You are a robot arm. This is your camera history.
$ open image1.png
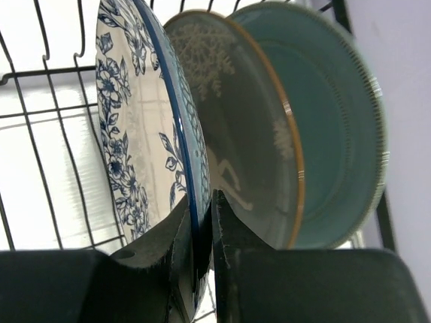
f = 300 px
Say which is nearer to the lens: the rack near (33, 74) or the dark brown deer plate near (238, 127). The dark brown deer plate.
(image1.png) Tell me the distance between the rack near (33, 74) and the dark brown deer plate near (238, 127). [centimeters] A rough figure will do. 22 cm.
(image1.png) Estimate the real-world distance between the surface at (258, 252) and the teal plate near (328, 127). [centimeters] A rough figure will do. 20 cm.
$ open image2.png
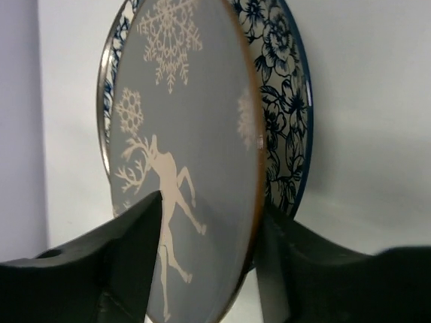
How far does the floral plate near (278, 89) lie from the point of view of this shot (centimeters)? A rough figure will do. 14 cm.
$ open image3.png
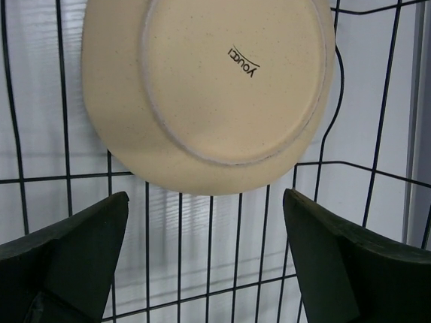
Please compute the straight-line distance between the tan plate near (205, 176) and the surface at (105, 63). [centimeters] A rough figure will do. 9 cm.
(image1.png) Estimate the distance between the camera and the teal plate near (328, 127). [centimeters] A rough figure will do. 21 cm.
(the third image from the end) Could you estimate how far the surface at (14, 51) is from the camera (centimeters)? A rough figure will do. 28 cm.
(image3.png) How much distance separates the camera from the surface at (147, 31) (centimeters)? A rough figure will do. 17 cm.
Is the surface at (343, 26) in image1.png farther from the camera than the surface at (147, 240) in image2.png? Yes.
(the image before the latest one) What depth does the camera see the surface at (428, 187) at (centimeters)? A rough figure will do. 14 cm.
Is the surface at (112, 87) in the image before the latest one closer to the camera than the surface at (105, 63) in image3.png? No.
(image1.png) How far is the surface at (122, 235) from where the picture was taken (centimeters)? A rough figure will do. 32 cm.
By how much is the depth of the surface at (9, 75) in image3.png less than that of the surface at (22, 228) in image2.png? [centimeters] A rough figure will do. 35 cm.
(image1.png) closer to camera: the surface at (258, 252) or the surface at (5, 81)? The surface at (258, 252).
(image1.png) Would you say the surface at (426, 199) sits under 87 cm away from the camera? Yes.
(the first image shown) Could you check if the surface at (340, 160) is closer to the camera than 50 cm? Yes.
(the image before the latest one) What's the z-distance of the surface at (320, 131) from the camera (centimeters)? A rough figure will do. 17 cm.
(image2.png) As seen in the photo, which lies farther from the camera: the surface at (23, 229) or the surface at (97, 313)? The surface at (23, 229).
